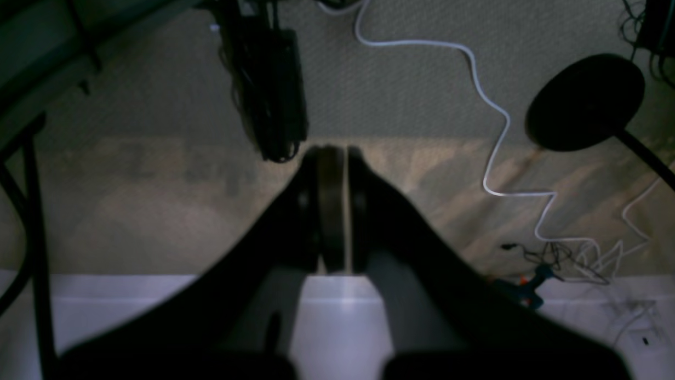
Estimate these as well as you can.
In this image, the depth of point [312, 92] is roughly 23.9 cm.
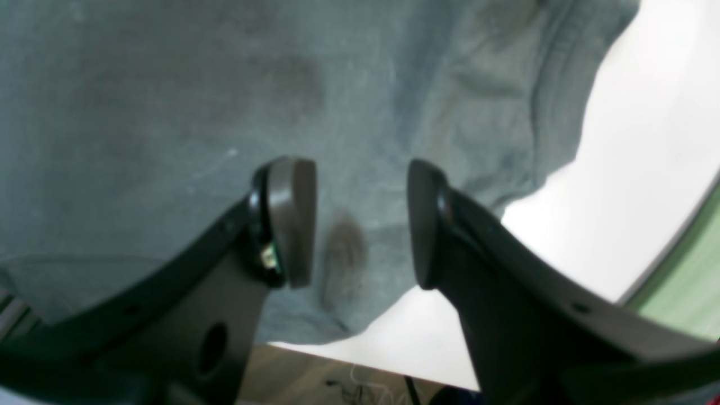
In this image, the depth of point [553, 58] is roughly 12.8 cm.
